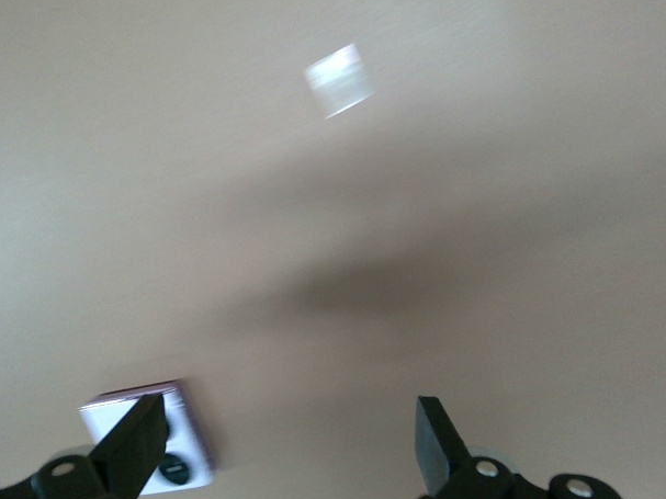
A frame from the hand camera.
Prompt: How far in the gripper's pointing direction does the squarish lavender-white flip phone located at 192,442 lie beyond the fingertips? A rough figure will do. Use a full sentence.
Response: Ignoring sideways offset, the squarish lavender-white flip phone located at 192,442 is ahead of the fingertips along the gripper's pointing direction by 0.14 m.

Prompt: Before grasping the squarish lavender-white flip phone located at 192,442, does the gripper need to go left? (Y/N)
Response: Y

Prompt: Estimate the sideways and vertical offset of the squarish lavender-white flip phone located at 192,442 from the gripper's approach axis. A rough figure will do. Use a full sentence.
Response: The alignment correction needed for the squarish lavender-white flip phone located at 192,442 in the gripper frame is 0.08 m left and 0.10 m down.

